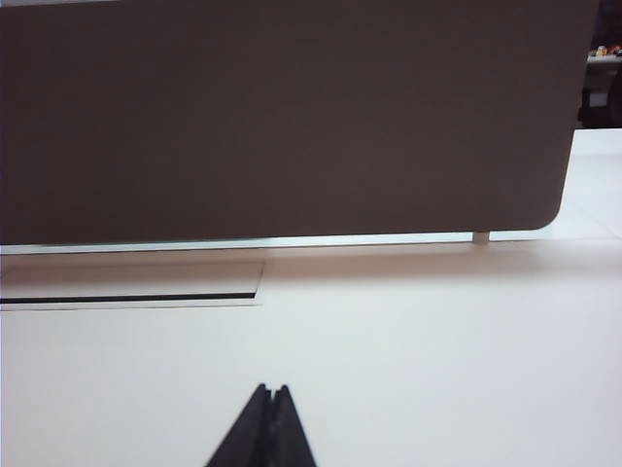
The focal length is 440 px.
Operator: Tell me how far into the scene the surface at (335,211) sits, measured from the camera.
Robot: around 62.6 centimeters
Operator: Compare the depth of the surface at (35,189) and the surface at (533,381); which is closer to the camera?
Robot: the surface at (533,381)
Operator: What's the range from the camera to the surface at (213,385)?
Robot: around 41.9 centimeters
Operator: Camera distance of the surface at (371,123)?
Robot: around 56.2 centimeters
Operator: distance camera the surface at (386,252)
Robot: around 65.8 centimeters
